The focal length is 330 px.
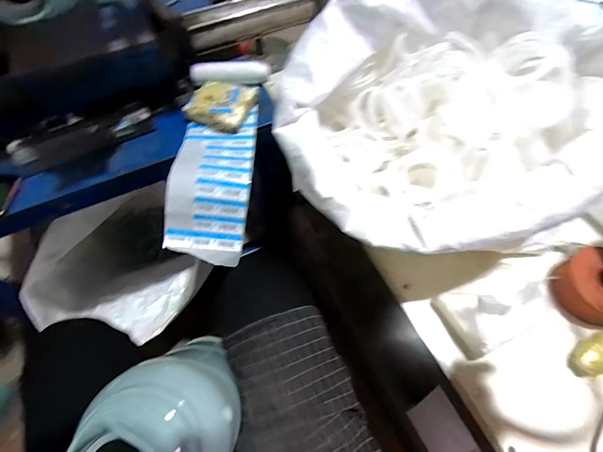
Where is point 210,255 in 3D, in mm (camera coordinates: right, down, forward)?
(-136, 44, 495)

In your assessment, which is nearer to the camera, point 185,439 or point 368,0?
point 185,439

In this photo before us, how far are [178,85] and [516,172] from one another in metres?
0.541

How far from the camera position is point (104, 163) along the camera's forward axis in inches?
20.94

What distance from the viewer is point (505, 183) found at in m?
0.352

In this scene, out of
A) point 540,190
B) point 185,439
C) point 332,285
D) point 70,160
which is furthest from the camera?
point 332,285

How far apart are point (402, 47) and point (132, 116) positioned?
0.421m

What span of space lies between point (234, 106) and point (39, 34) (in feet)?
0.999

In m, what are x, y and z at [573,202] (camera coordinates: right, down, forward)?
(0.266, -0.023, 0.326)

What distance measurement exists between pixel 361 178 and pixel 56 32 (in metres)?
0.538

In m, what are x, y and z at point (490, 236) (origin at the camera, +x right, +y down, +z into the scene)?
(0.192, 0.010, 0.339)

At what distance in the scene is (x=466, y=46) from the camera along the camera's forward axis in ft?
1.312

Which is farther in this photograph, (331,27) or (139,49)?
(139,49)

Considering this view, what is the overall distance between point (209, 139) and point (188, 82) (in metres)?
0.154

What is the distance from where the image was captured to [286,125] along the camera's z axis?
377 mm

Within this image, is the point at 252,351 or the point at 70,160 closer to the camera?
the point at 252,351

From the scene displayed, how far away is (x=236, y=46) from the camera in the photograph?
0.681 m

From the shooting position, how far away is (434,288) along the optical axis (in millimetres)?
496

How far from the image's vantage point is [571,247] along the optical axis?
1.655ft

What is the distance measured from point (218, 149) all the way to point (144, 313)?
507mm

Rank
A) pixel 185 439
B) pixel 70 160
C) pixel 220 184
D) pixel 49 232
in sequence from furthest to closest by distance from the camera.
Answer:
pixel 49 232 > pixel 70 160 > pixel 220 184 > pixel 185 439

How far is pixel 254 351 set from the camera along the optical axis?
1.384ft

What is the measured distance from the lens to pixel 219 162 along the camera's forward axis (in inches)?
19.82
